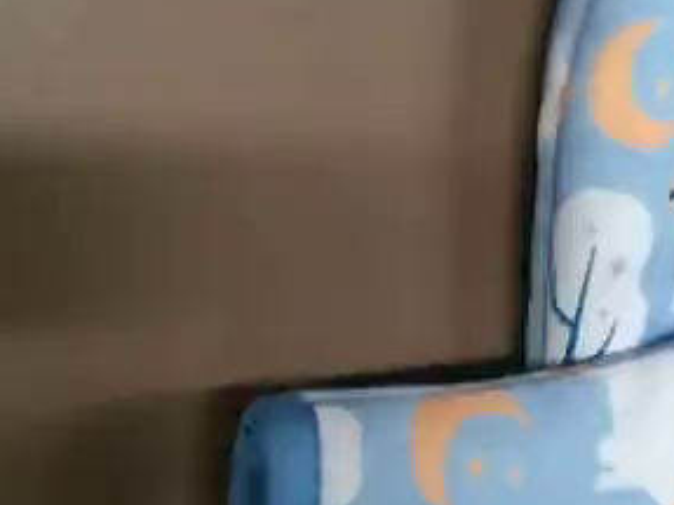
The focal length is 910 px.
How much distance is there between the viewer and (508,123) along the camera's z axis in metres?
0.188

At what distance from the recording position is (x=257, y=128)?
0.166 meters

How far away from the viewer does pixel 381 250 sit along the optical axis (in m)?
0.180

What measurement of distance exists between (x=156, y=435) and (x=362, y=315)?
0.046 metres

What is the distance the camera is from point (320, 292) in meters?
0.177

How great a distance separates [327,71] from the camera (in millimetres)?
169

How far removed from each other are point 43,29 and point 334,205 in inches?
2.26

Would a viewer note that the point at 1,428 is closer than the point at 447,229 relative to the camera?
Yes

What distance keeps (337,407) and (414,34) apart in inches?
2.83

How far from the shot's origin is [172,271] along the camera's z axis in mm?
163

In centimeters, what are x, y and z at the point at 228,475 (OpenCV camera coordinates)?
(-2.1, 4.3, 17.5)

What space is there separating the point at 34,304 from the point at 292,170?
50mm

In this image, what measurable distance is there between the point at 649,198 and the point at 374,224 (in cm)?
5.6

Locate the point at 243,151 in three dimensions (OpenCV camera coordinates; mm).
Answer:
(-16, -17, 165)

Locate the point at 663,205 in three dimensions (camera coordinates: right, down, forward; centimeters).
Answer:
(6.7, -1.0, 18.3)

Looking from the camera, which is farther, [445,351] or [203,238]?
[445,351]

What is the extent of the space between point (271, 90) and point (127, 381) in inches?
2.25

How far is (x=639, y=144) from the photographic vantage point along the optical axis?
0.581ft

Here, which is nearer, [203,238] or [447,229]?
[203,238]

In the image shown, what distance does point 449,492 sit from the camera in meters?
0.157

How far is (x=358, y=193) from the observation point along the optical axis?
17.6 centimetres
